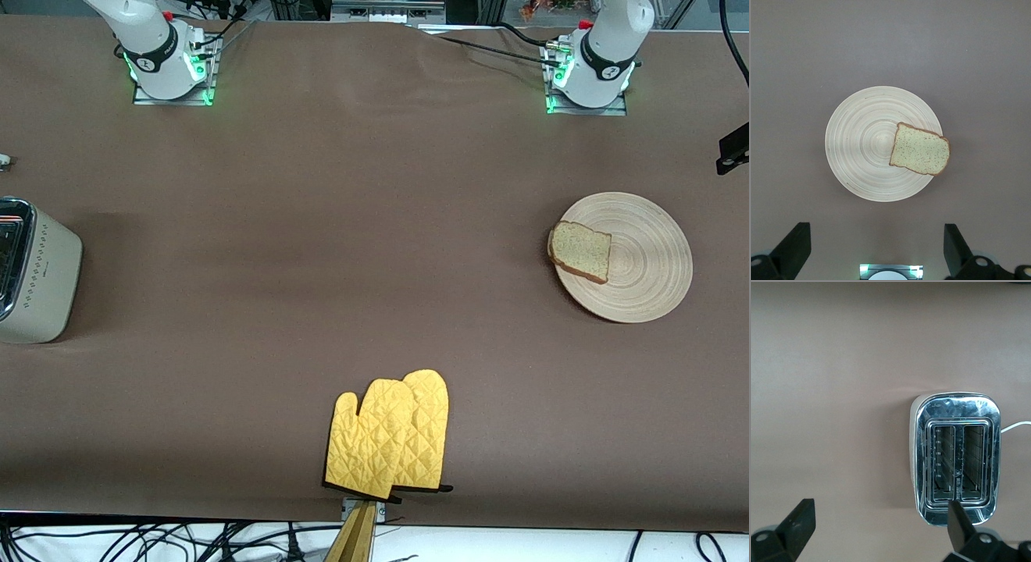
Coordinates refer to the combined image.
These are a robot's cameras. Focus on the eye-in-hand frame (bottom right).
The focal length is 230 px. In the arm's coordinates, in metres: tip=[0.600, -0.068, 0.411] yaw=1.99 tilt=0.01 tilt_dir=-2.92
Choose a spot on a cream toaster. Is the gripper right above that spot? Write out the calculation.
Cream toaster: pixel (955, 457)
Going straight down, the gripper lands at: (892, 428)
Gap right in the image ~ 0.113 m
Gap up in the image ~ -0.029 m
Image right, in the arm's axes = (cos(yaw), sin(yaw)) = (cos(1.99), sin(1.99)) = (-0.407, 0.913)
Image up, in the arm's axes = (-sin(yaw), cos(yaw)) = (-0.913, -0.407)
Move = gap right * image right + gap up * image up = 0.113 * (-0.407, 0.913) + (-0.029) * (-0.913, -0.407) = (-0.020, 0.115) m
Target = tip + move = (0.600, -0.068) + (-0.020, 0.115) = (0.580, 0.047) m
Distance to move = sqrt((-0.020)**2 + 0.115**2) = 0.117 m
Lined up (within 0.02 m)? 0.117 >= 0.02, so no
